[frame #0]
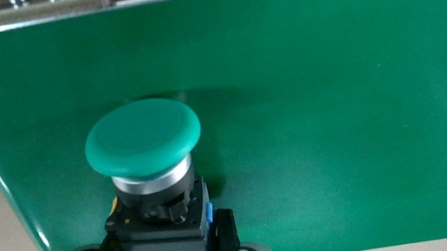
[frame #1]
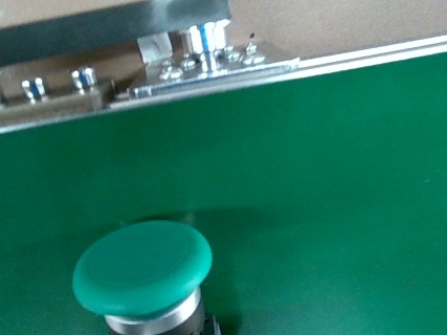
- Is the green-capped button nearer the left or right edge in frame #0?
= left
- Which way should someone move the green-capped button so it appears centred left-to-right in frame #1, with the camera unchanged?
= right
